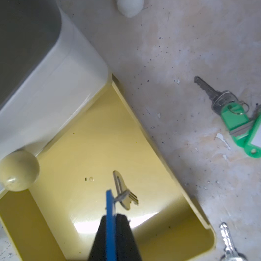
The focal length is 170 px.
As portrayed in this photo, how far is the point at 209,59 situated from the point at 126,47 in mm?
99

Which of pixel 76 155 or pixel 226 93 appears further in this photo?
pixel 76 155

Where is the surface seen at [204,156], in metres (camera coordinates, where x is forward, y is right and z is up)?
(0.205, 0.084, -0.027)

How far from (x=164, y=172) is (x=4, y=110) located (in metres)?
0.180

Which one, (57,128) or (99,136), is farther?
(99,136)

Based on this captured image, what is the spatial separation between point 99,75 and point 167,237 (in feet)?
0.607

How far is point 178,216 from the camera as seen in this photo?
208 mm

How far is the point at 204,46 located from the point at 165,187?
0.529 feet

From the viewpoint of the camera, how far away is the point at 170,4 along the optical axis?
0.210m

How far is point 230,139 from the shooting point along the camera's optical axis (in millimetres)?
201

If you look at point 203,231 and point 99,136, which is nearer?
point 203,231

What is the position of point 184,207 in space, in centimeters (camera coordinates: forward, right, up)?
(20.7, 6.3, -8.6)

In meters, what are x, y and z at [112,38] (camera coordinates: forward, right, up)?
(0.221, -0.025, 0.115)

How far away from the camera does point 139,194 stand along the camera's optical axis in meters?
0.216

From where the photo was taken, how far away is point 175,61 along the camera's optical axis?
210mm

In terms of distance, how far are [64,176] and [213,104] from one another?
206mm

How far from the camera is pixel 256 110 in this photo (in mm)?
198

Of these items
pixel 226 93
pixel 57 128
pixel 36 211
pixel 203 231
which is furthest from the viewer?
pixel 36 211

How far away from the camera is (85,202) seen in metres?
0.225

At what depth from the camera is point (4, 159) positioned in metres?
0.111

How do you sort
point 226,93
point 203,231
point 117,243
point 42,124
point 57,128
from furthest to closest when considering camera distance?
point 226,93
point 203,231
point 57,128
point 42,124
point 117,243

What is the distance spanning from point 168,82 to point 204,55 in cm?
4.7

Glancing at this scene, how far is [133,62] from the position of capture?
8.53 inches
